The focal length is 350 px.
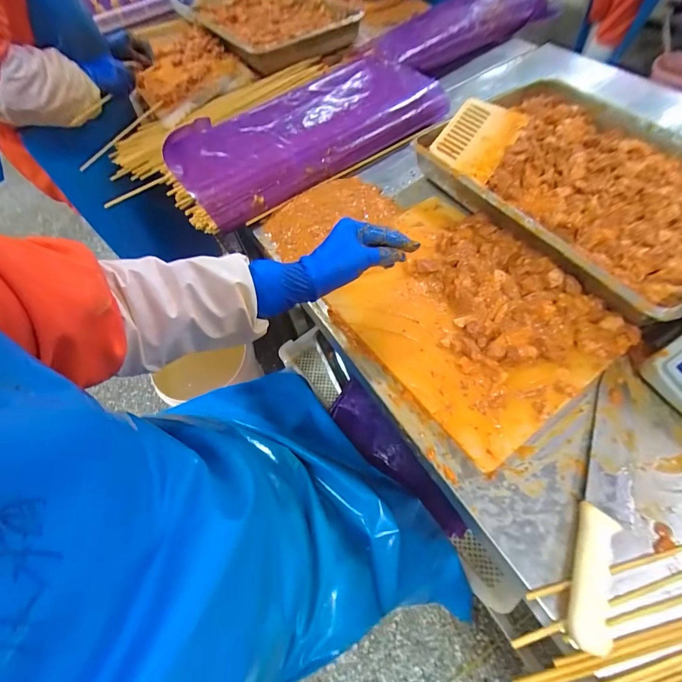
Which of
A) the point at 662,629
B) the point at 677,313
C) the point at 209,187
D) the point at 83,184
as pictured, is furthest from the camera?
the point at 83,184

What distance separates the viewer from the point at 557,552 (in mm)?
363

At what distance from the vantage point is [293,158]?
2.199ft

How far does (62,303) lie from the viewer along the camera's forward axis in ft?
0.833

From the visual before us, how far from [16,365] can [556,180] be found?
73.9cm

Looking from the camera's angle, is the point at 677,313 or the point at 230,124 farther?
the point at 230,124

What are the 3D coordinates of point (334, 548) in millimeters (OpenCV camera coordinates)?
(-9, 294, 499)

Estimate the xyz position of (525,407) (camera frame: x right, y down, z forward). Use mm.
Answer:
(222, 80, 425)

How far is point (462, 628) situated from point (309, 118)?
1.389 m

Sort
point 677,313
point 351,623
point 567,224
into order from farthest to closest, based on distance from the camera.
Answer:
1. point 567,224
2. point 351,623
3. point 677,313

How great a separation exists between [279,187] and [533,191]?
45.1 centimetres

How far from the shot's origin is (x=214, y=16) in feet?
4.171

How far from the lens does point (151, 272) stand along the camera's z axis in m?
0.369

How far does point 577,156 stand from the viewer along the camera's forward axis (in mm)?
603

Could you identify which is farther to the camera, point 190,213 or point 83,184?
point 83,184

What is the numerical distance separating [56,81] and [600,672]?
4.054 feet

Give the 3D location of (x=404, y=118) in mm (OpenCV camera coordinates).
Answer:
(132, -461, 731)

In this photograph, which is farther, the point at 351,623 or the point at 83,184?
the point at 83,184

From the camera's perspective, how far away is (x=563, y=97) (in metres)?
0.678

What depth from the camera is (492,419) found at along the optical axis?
421 mm

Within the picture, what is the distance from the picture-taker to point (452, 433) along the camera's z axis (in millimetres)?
422

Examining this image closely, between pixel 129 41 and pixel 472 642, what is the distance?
6.747 feet

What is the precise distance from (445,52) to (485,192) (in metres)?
0.572
